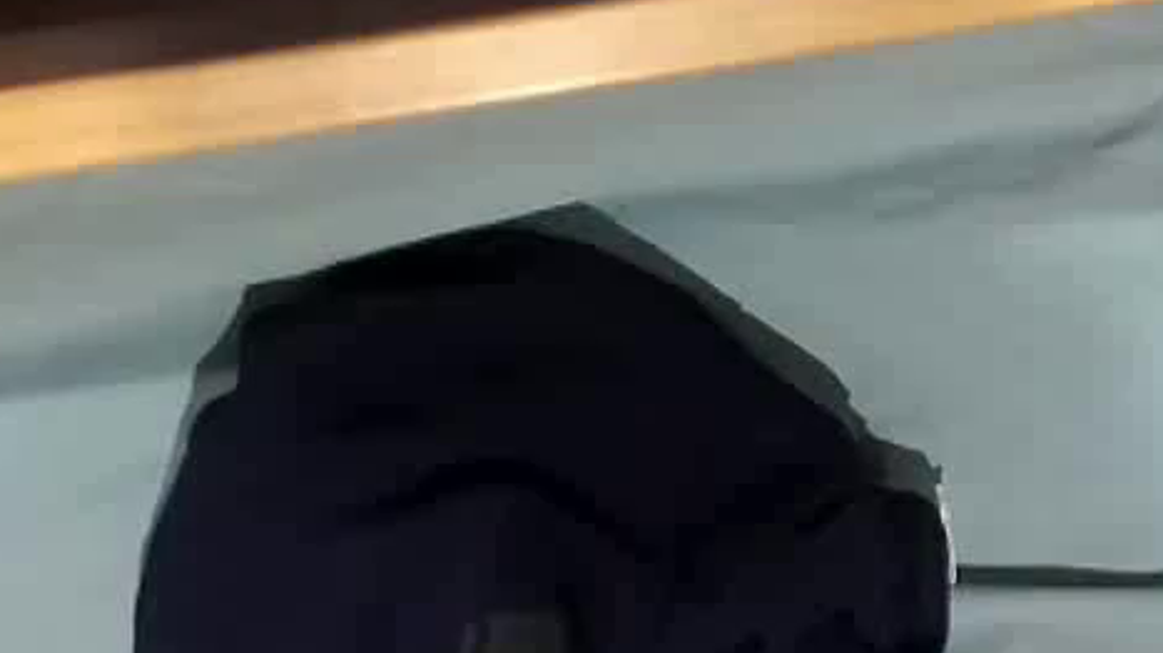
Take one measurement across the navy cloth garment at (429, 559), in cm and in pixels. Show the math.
Real span ~ 24.8 cm
Edges: (150, 538), (945, 600)
Apparent span = sqrt((945 - 150)**2 + (600 - 538)**2) = 797 px
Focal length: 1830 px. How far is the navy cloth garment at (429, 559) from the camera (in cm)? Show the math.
Distance = focal length * real span / apparent span = 1830 * 24.8 / 797 = 56.9 cm
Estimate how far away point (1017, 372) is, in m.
0.587
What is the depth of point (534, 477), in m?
0.565
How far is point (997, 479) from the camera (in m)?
0.600
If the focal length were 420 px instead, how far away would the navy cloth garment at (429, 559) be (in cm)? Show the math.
Distance = focal length * real span / apparent span = 420 * 24.8 / 797 = 13.1 cm
